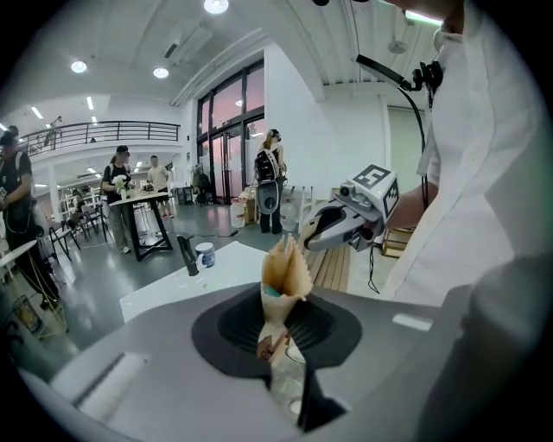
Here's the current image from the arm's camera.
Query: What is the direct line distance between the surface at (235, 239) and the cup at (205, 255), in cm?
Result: 149 centimeters.
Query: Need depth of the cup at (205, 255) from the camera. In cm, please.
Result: 48 centimeters.
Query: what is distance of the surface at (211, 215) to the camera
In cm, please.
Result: 322 centimeters.
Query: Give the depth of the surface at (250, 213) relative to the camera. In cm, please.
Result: 256 centimeters.
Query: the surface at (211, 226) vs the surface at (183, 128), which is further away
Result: The surface at (183, 128).
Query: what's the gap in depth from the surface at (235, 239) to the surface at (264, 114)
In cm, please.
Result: 59 centimeters.
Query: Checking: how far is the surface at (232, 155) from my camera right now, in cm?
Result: 378 centimeters.
